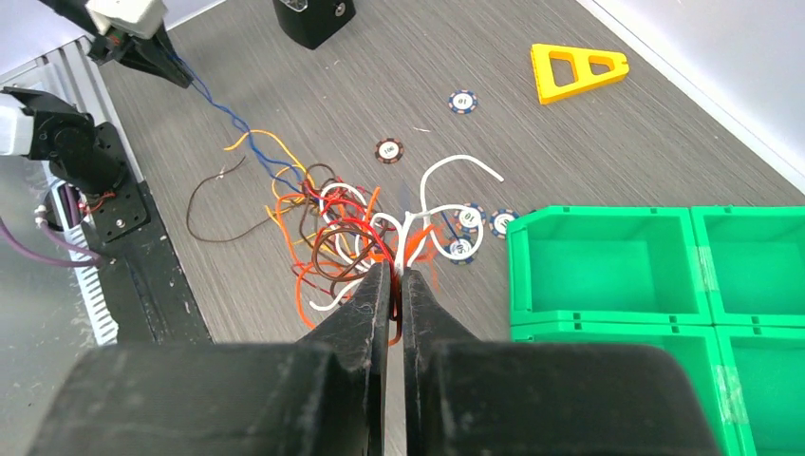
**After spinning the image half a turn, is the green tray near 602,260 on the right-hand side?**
No.

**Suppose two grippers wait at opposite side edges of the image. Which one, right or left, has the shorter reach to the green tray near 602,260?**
Right.

